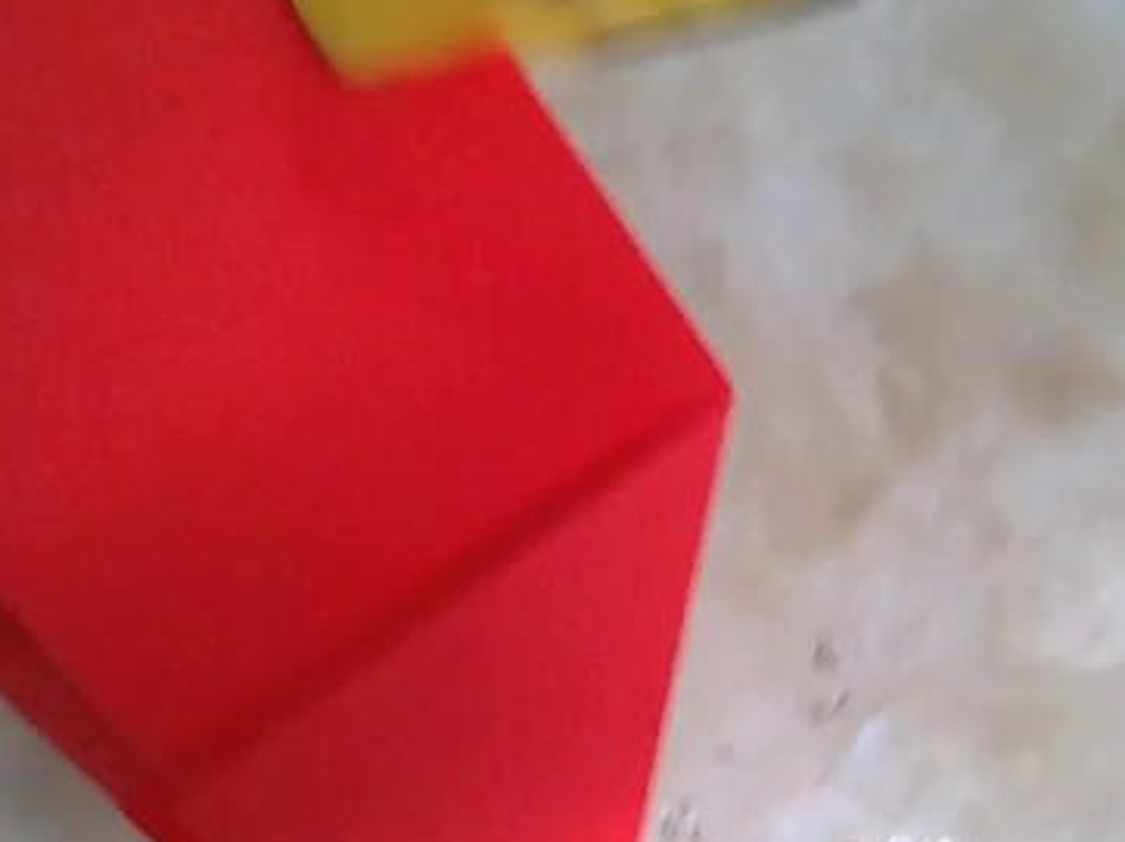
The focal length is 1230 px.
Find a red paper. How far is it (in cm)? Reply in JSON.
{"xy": [287, 393], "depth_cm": 16.2}
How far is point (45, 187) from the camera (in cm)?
15.4
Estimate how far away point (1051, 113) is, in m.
0.28
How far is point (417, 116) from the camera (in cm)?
16.2
